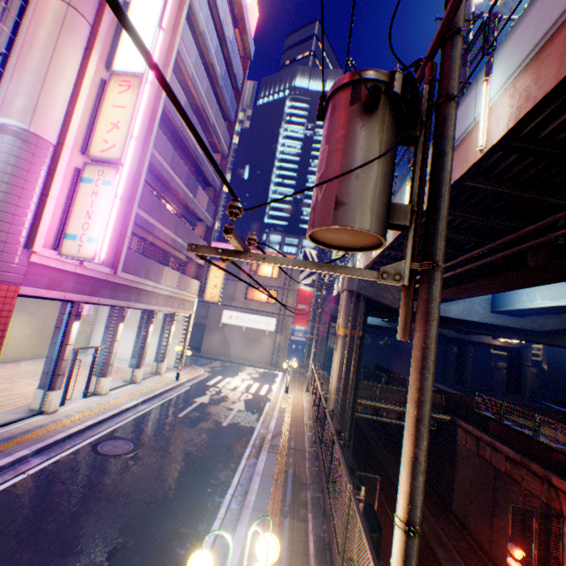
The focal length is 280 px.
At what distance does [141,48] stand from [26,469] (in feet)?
35.1

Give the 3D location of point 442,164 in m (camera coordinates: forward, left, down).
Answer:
(2.86, -1.62, -1.20)

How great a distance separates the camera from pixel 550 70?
4906mm

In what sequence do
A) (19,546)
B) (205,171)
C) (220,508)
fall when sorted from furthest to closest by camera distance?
(205,171)
(220,508)
(19,546)

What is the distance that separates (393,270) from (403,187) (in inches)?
450

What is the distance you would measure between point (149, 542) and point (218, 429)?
252 inches

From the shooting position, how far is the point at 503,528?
14719mm

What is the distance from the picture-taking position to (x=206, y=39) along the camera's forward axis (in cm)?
1744

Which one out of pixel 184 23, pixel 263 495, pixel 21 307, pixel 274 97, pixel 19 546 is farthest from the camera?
pixel 274 97

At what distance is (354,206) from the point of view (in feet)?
8.34

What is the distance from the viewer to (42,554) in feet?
17.1

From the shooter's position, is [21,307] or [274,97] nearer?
[21,307]

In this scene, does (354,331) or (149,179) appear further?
(354,331)

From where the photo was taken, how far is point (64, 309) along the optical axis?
36.4ft

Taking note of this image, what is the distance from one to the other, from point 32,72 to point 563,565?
26181mm

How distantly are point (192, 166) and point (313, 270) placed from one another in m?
21.3

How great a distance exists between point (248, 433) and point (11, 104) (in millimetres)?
14008

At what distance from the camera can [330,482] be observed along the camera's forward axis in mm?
6586

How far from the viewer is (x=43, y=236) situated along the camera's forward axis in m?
8.79

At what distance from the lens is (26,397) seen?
1164cm

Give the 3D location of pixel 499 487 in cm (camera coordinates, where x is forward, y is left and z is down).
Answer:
(1541, -1177, 1115)

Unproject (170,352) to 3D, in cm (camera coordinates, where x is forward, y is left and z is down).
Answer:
(2202, 877, 540)

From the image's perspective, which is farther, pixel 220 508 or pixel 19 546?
pixel 220 508
